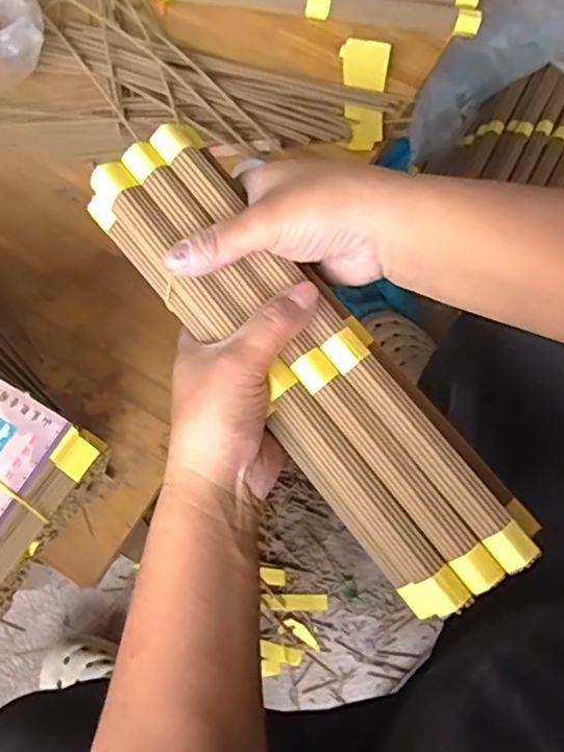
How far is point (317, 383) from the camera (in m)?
0.338
